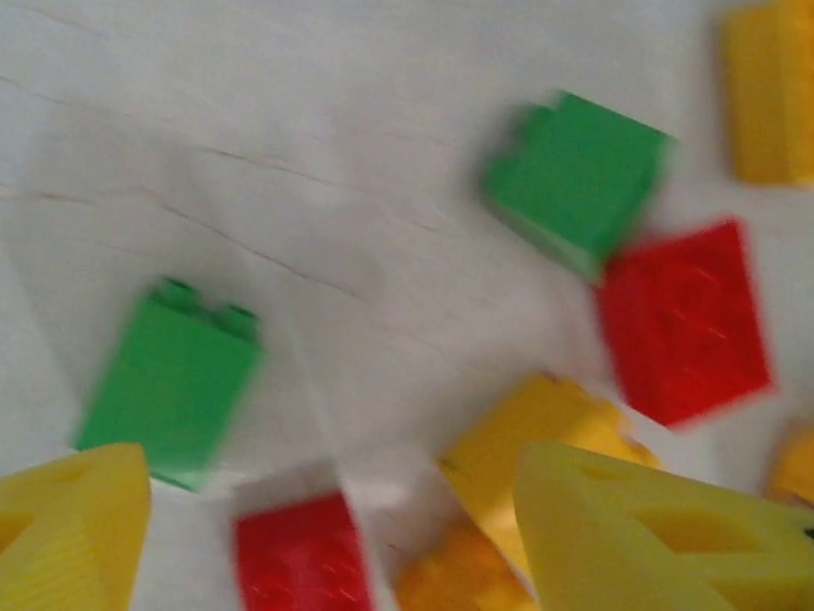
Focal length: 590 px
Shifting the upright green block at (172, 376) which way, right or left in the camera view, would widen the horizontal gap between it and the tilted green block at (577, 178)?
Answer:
left
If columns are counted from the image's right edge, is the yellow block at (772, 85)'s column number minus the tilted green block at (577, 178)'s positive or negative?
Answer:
negative
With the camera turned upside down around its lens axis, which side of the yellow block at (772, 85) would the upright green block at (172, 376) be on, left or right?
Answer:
right
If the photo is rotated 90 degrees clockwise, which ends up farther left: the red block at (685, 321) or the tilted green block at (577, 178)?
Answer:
the red block
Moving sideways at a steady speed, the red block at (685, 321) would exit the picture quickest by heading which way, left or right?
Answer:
right
